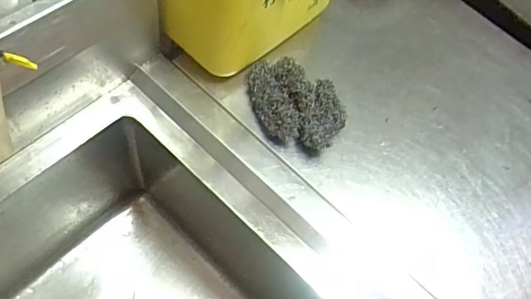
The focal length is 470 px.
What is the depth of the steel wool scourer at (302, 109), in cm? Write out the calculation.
Endpoints: (251, 105), (344, 106)
Actual size ≈ 13.3 cm
Apparent size = √((344 - 251)² + (106 - 105)²) = 93 px
Depth = focal length × actual size / apparent size = 470 × 13.3 / 93 = 67.2 cm
